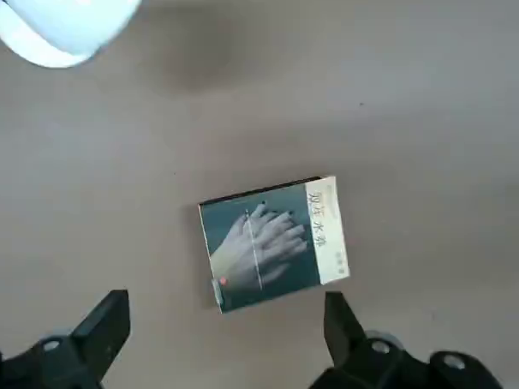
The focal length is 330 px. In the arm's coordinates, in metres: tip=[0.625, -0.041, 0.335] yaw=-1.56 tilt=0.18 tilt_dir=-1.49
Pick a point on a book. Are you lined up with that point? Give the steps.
Book: at (273, 242)
Spot straight below the gripper: (203, 196)
Error right in the image ≈ 0.099 m
Error up in the image ≈ -0.066 m
Image right, in the arm's axes = (cos(yaw), sin(yaw)) = (cos(-1.56), sin(-1.56)) = (0.011, -1.000)
Image up, in the arm's axes = (-sin(yaw), cos(yaw)) = (1.000, 0.011)
Move = error right · image right + error up · image up = 0.099 · (0.011, -1.000) + (-0.066) · (1.000, 0.011) = (-0.065, -0.100) m
Target = tip + move = (0.625, -0.041) + (-0.065, -0.100) = (0.560, -0.141) m
Length of the move = √((-0.065)² + (-0.100)²) = 0.119 m
Lined up (within 0.02 m)? 0.119 ≥ 0.02, so no
